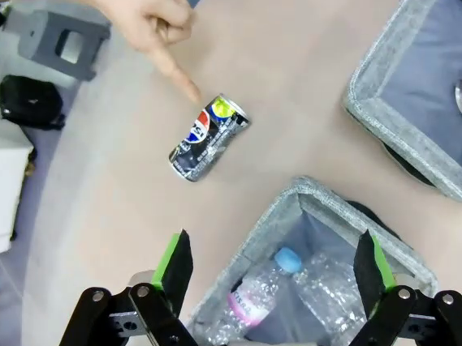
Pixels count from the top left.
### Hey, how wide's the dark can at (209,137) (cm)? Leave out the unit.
5.2

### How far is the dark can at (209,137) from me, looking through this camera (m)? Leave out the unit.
0.363

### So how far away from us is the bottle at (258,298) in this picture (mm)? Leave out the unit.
371

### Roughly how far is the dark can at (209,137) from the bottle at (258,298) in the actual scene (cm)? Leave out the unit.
22.3

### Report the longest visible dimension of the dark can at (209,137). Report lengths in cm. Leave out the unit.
11.6

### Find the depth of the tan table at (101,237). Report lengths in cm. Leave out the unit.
44.1

